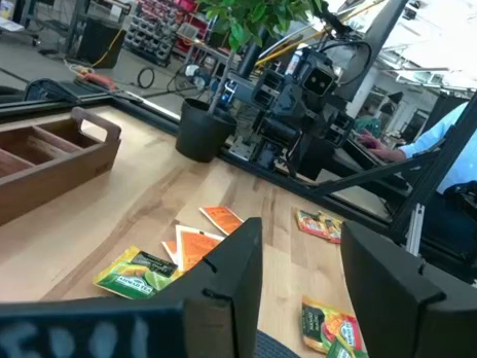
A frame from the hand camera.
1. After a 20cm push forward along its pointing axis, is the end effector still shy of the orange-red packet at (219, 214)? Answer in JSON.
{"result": true}
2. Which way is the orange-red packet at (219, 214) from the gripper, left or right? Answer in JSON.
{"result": "left"}
